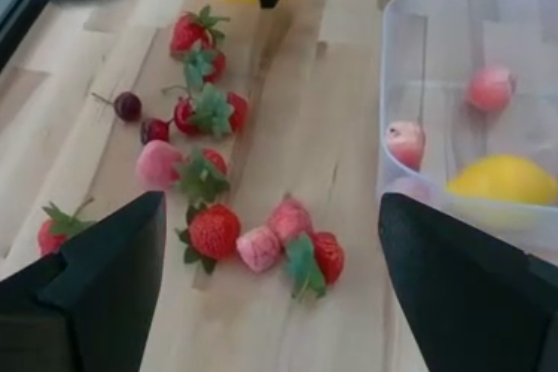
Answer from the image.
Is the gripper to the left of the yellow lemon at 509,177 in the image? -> Yes
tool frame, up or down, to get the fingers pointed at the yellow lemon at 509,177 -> Down.
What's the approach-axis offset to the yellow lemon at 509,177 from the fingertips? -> 6.1 in.
